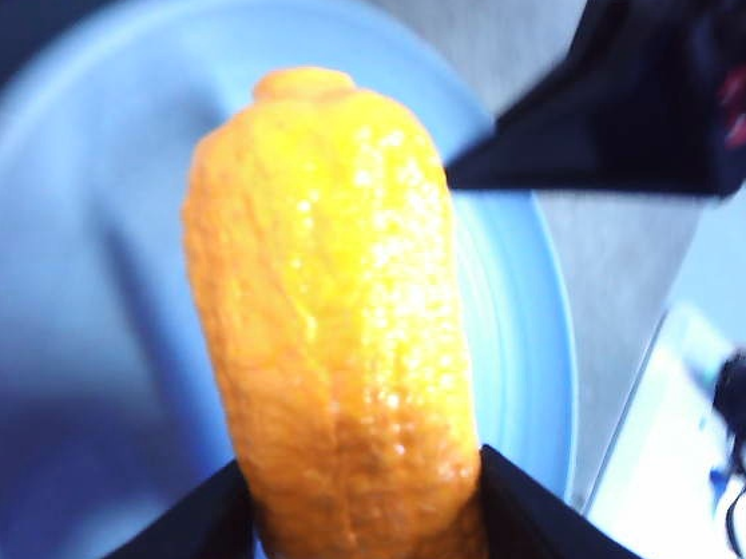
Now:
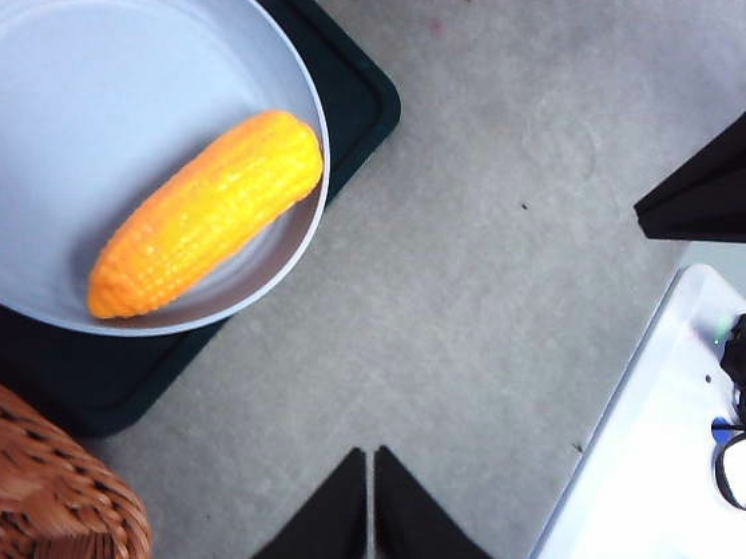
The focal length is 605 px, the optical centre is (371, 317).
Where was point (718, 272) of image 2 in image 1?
[699, 317]
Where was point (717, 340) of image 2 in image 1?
[707, 382]
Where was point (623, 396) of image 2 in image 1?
[623, 442]
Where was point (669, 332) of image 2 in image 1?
[661, 372]
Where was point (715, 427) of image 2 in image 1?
[715, 477]
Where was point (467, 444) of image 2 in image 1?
hidden
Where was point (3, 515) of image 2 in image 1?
out of view
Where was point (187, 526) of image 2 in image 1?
out of view
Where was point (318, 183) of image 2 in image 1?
hidden
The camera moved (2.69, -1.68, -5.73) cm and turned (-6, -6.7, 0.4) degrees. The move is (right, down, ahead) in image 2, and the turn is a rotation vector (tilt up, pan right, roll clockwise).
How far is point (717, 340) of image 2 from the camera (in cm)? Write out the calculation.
In image 1: (707, 382)
Lens distortion: small
Without the rotation = (707, 382) rotated by (6, 6.7, -0.4) degrees = (804, 318)
Parallax in x = 804 - 717 = 87 px
Pixels from centre = 804 - 371 = 433 px
Depth = (focal length * move right - pixels from centre * move ahead) / parallax = (605 * 2.69 - 433 * (-5.73)) / 87 = (1627.45 - (-2481.09)) / 87 = 4108.54 / 87 = 47.2 cm
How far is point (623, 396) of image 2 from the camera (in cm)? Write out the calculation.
In image 1: (623, 442)
Lens distortion: small
Without the rotation = (623, 442) rotated by (6, 6.7, -0.4) degrees = (706, 380)
Parallax in x = 706 - 623 = 83 px
Pixels from centre = 706 - 371 = 335 px
Depth = (focal length * move right - pixels from centre * move ahead) / parallax = (605 * 2.69 - 335 * (-5.73)) / 83 = (1627.45 - (-1919.55)) / 83 = 3547 / 83 = 42.7 cm
